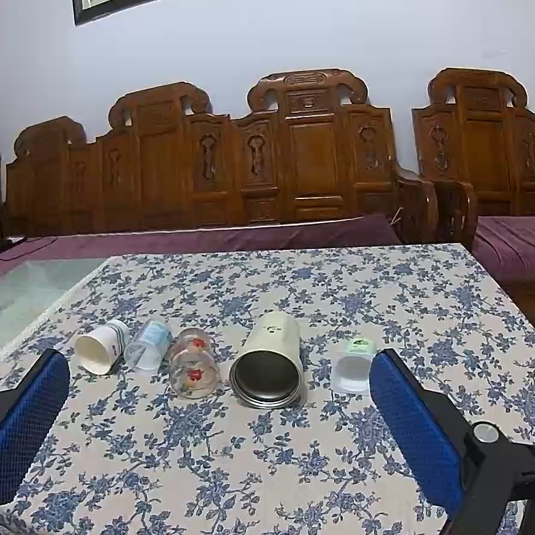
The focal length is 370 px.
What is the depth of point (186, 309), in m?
0.730
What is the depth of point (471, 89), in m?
1.240
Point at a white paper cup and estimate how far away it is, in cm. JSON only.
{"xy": [99, 348], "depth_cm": 54.3}
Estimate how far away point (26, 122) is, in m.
1.927
